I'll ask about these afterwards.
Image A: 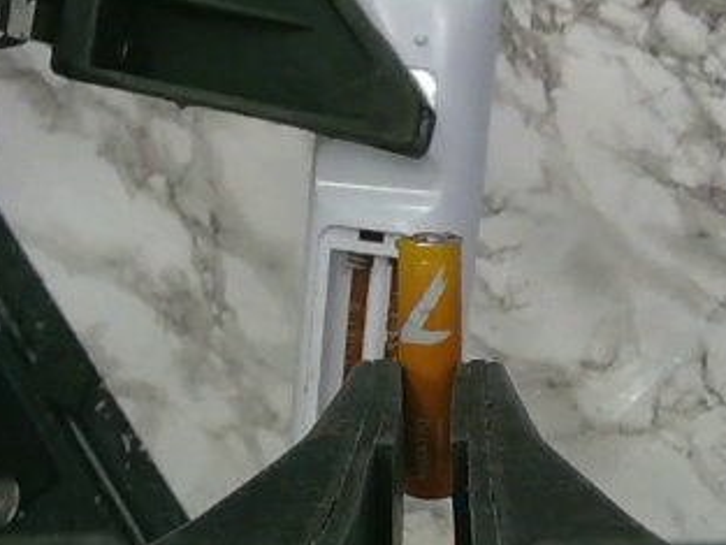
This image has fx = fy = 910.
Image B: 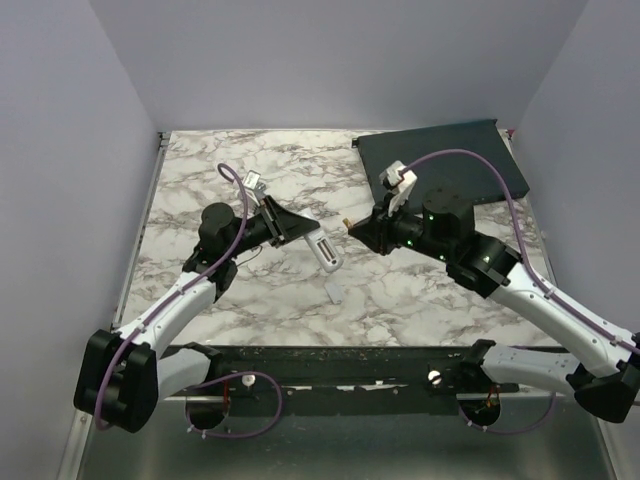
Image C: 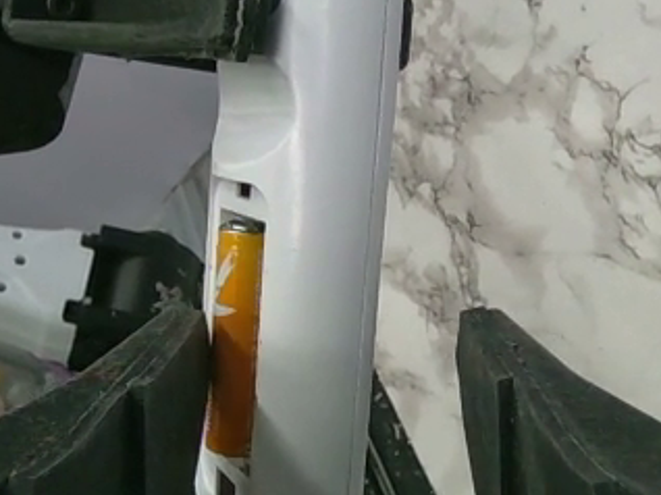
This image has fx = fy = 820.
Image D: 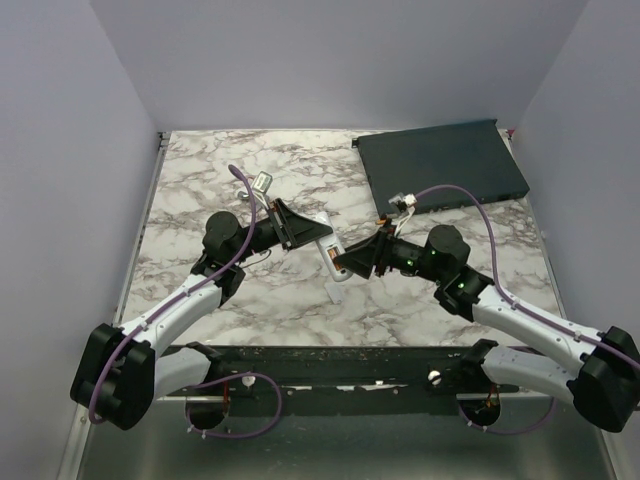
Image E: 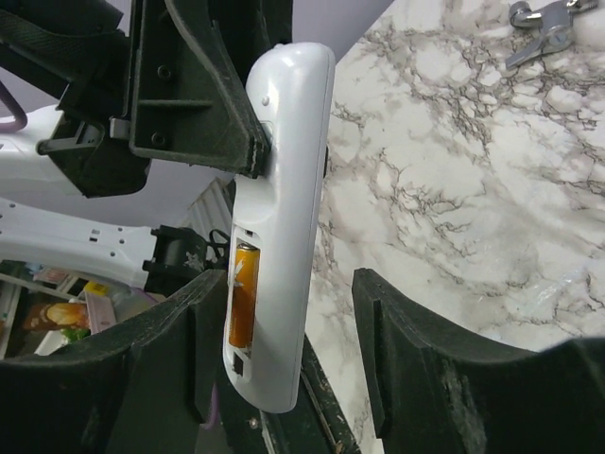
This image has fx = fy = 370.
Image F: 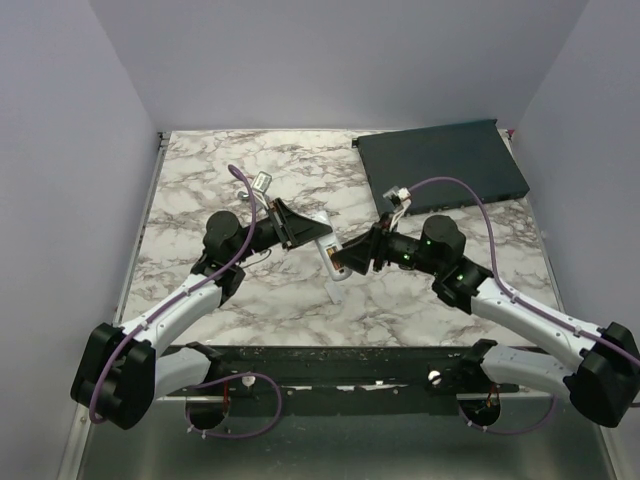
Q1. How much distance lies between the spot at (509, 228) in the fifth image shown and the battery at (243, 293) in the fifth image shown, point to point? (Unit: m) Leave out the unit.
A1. 0.291

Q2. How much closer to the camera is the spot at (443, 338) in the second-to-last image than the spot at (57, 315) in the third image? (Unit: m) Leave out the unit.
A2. 0.369

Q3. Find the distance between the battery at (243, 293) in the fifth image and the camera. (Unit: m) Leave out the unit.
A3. 0.144

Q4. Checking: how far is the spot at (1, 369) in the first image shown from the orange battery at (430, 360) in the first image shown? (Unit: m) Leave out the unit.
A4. 0.458

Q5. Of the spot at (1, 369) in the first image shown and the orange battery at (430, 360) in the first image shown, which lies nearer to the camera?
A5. orange battery at (430, 360) in the first image shown

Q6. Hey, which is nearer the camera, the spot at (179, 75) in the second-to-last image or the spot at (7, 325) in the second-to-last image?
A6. spot at (179, 75) in the second-to-last image

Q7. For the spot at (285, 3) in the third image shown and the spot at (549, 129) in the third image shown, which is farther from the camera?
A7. spot at (549, 129) in the third image shown

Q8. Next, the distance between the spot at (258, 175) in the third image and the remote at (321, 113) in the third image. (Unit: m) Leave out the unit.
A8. 0.017

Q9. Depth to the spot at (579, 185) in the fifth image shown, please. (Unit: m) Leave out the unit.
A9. 0.317

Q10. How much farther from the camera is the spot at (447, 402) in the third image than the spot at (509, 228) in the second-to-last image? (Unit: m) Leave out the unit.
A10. 0.098

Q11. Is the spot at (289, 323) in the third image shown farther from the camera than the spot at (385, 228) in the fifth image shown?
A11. nope

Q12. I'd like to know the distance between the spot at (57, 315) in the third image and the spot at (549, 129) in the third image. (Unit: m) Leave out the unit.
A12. 0.294

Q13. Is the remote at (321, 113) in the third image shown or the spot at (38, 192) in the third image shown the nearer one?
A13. remote at (321, 113) in the third image shown

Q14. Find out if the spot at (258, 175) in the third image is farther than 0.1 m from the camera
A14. yep

